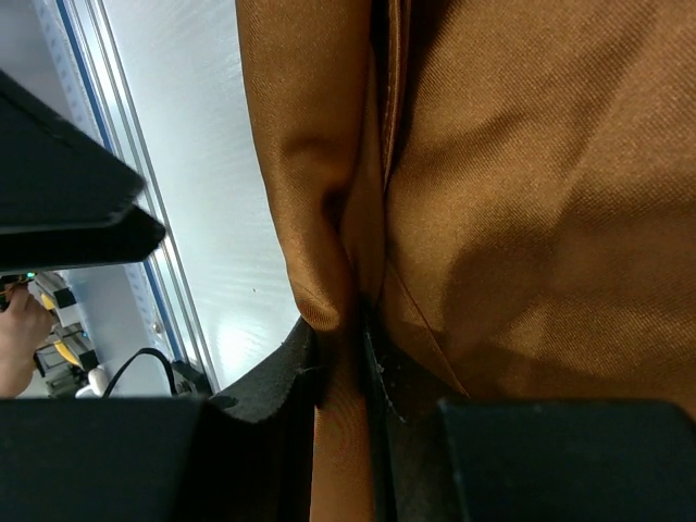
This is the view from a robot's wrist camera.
1. What's the camera depth reading for the surface at [232, 295]?
~23.6 centimeters
2. Distance, the surface at [496, 150] to the surface at [102, 339]?
~66.5 centimeters
3. What depth would a depth sensor at the camera report for the surface at [434, 54]?
~10.1 centimeters
4. Let me know how far beyond the surface at [688, 152] the surface at [84, 84] sits along the viewing direction.
~22.5 centimeters
5. Depth of the surface at [102, 339] from the viewer?
~61.7 centimeters
6. Give me the range from the camera to the surface at [125, 115].
~26.4 centimeters
7. Please determine how far apart the surface at [125, 115] and the surface at [434, 54] are.
~23.2 centimeters
